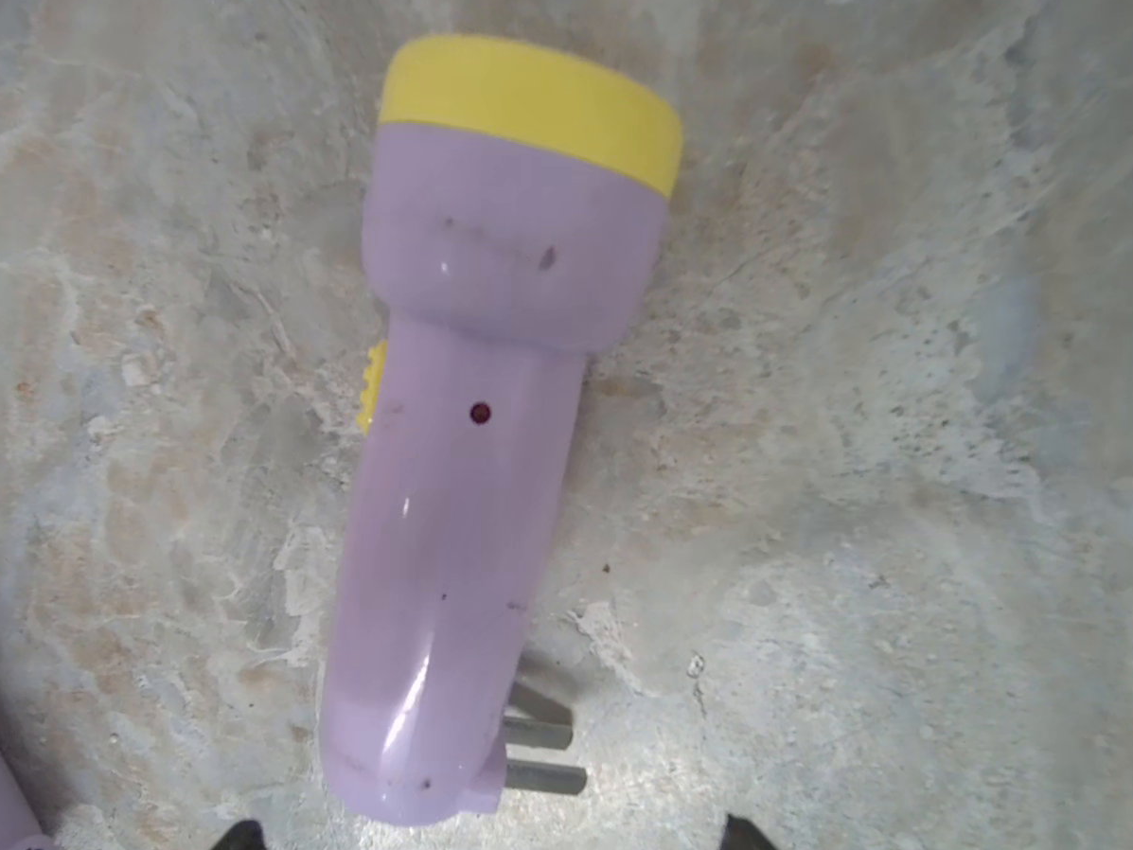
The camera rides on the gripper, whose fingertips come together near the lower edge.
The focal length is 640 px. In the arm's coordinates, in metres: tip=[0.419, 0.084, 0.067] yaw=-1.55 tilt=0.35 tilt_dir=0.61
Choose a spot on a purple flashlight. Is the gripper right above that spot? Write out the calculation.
Purple flashlight: pixel (469, 473)
Where the gripper would land: (533, 677)
Offset right in the image ≈ -0.006 m
Offset up in the image ≈ 0.051 m
Image right, in the arm's axes = (cos(yaw), sin(yaw)) = (cos(-1.55), sin(-1.55)) = (0.021, -1.000)
Image up, in the arm's axes = (-sin(yaw), cos(yaw)) = (1.000, 0.021)
Move = offset right × image right + offset up × image up = -0.006 × (0.021, -1.000) + 0.051 × (1.000, 0.021) = (0.051, 0.007) m
Goal = tip + move = (0.419, 0.084) + (0.051, 0.007) = (0.470, 0.091) m
Distance to move = √(0.051² + 0.007²) = 0.051 m
Lined up (within 0.02 m)? 0.051 ≥ 0.02, so no
